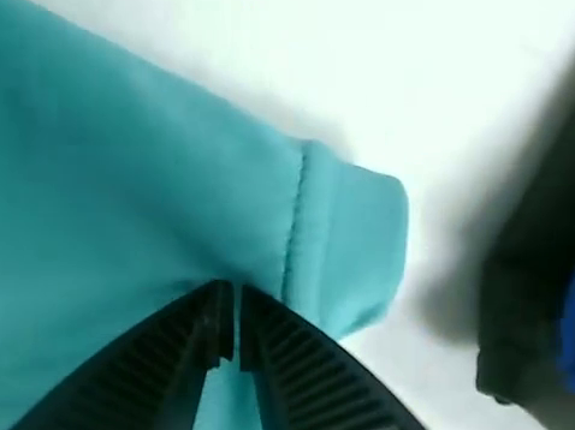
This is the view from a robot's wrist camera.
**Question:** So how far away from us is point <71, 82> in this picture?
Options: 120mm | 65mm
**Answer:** 120mm

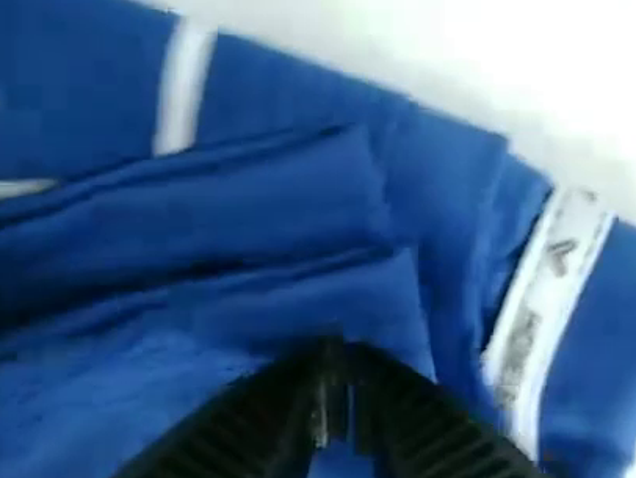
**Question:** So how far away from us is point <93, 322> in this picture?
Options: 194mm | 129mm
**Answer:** 129mm

